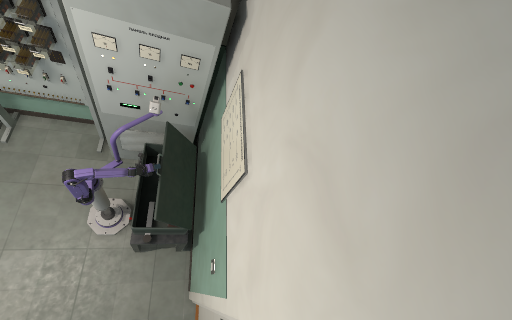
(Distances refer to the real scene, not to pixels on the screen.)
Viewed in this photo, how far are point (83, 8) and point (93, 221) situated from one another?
1858 millimetres

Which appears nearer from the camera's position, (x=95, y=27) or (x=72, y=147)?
(x=95, y=27)

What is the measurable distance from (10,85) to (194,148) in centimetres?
150.7

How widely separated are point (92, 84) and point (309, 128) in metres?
1.719

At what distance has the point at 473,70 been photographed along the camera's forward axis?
296 mm

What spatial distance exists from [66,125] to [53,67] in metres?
1.071

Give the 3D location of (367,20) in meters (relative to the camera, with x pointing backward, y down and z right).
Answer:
(-0.477, -0.275, 0.220)

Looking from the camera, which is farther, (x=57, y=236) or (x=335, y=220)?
(x=57, y=236)

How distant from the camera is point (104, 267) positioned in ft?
7.278

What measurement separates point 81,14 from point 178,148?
0.939m

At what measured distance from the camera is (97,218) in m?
2.270

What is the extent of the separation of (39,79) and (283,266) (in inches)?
91.22

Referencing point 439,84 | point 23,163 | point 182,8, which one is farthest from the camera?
point 23,163

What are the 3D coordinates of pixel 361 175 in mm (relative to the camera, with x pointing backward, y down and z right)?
(-448, 29, 196)

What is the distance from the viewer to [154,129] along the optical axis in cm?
222.2

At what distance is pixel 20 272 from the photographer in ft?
6.580

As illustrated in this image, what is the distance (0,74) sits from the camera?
71.28 inches

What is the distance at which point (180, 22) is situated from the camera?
1.321 metres

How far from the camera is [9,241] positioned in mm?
2064

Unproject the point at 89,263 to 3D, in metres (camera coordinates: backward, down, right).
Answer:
(-2.192, 0.940, -1.512)

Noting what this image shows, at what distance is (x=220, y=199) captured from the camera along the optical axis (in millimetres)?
1521

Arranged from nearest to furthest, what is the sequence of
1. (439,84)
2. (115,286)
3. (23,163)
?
(439,84) < (115,286) < (23,163)
